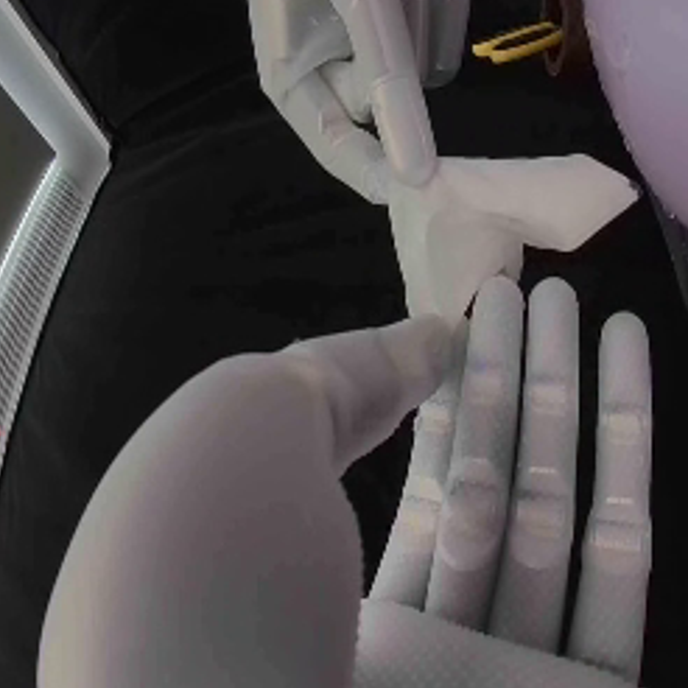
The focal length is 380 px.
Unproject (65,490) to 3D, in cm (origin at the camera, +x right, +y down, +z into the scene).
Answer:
(-71.9, 27.2, 78.3)

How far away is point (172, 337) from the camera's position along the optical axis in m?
0.84

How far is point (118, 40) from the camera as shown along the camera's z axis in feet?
3.56

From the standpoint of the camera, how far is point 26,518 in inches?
31.46

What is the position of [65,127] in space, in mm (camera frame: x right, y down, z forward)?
(-1055, -716, 1176)

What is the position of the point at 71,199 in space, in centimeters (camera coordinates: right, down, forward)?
(-104.9, -49.1, 124.1)

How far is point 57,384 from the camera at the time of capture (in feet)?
3.14

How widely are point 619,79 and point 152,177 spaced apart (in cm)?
138.8

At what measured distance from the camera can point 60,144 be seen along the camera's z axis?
1164mm

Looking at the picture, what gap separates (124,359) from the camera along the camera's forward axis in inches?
34.41

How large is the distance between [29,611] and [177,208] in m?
1.00

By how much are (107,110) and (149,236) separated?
2.343 ft

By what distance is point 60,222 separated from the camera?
1197 millimetres

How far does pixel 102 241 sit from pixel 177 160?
34.4 cm

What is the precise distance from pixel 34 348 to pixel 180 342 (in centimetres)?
76.0

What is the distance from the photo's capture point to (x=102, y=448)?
0.79 m

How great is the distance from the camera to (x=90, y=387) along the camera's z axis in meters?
0.89

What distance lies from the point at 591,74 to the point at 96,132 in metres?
1.71
